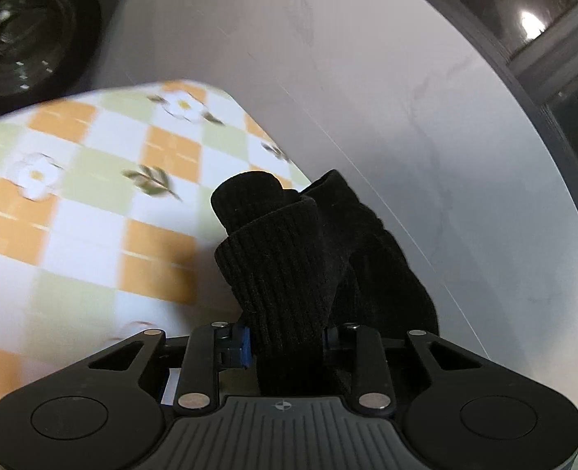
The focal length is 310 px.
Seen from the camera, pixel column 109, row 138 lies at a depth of 20 cm.
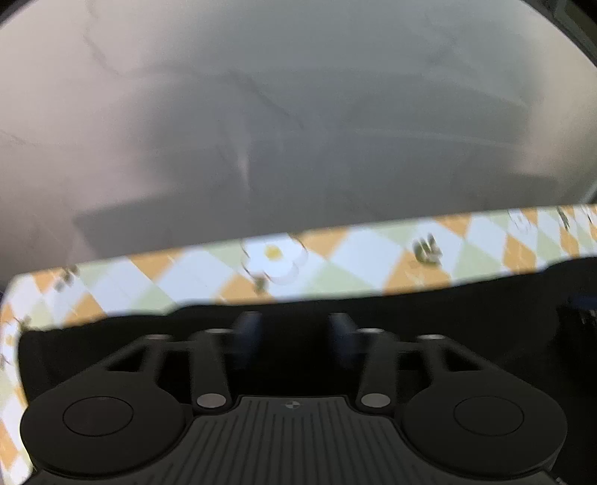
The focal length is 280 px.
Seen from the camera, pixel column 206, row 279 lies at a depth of 23 cm.
